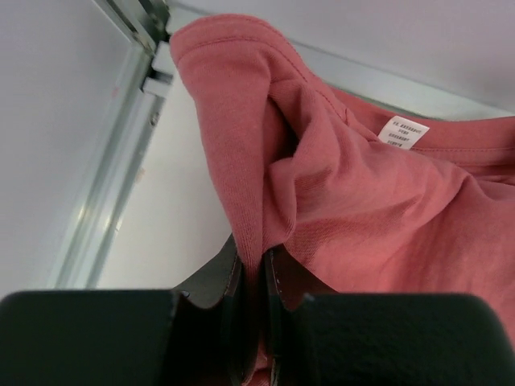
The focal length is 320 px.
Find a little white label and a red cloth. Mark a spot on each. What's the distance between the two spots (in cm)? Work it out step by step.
Little white label: at (401, 132), depth ~ 19.1 cm
Red cloth: at (380, 217), depth ~ 16.6 cm
Difference in the image plane ~ 5.5 cm
Depth difference = 19.1 - 16.6 = 2.5 cm
Straight-line distance = sqrt(difference in the image plane**2 + depth difference**2) = sqrt(5.5**2 + 2.5**2) = 6.0 cm
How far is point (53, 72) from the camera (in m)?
0.182
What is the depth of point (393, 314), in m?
0.032
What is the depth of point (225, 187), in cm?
11.3
